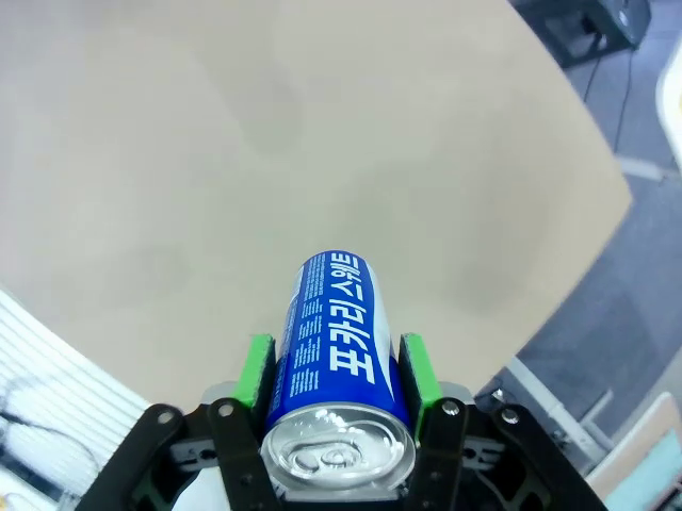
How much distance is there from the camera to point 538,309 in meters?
0.446

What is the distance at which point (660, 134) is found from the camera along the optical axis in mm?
1398

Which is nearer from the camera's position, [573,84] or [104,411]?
[104,411]

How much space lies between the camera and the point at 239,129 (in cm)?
32.1

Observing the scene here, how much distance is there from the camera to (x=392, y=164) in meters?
0.356

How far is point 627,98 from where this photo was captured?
1312mm

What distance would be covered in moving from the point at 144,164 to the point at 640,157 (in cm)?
200.2

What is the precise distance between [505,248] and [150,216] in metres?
0.372

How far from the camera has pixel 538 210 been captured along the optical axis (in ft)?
1.319

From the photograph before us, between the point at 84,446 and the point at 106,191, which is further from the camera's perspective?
the point at 84,446

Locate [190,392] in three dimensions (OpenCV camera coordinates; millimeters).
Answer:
(-171, 144, 393)

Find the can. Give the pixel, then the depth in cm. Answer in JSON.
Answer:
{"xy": [336, 340], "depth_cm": 12.5}

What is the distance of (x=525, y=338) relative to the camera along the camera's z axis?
0.457 meters

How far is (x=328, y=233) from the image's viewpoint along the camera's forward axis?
1.202ft

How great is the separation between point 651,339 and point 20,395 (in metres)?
2.789

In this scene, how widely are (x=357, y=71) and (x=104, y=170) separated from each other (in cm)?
25.2

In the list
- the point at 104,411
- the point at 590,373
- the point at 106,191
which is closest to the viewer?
the point at 106,191

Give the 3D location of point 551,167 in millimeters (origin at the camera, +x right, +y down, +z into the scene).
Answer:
(238, -110, 388)
